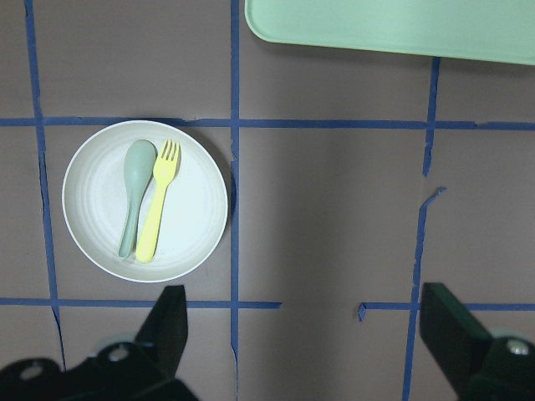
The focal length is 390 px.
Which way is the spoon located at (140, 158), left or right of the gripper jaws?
left
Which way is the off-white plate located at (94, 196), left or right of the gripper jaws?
left
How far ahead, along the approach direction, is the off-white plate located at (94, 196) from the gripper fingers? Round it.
0.32 metres
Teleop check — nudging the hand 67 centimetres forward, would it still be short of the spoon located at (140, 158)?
no
